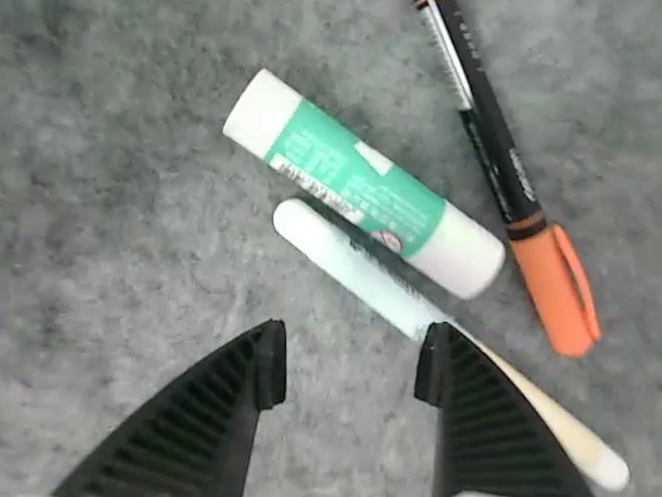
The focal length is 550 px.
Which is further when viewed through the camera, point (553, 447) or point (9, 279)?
point (9, 279)

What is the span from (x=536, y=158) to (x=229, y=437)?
4.72 inches

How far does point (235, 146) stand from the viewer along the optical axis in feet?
0.523

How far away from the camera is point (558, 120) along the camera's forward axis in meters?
0.162

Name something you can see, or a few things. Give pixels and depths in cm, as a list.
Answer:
- white pen [360, 271]: 16.4 cm
- glue stick [364, 189]: 14.5 cm

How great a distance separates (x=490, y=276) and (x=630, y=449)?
3.33 inches

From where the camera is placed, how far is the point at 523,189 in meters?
0.157

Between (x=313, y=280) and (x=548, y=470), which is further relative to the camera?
(x=313, y=280)

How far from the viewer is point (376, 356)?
0.172 m

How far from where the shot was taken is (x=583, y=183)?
0.165 metres

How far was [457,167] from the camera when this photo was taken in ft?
0.534

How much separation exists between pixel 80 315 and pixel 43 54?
0.246 ft

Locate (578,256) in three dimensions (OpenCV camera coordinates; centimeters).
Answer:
(7.6, 0.2, 16.9)

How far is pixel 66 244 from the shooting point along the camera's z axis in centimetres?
16.2

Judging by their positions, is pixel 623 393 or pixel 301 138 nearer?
pixel 301 138

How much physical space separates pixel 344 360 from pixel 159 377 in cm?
5.7

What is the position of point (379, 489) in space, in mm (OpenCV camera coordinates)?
(16, 79, 181)

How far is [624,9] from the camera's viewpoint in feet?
0.516
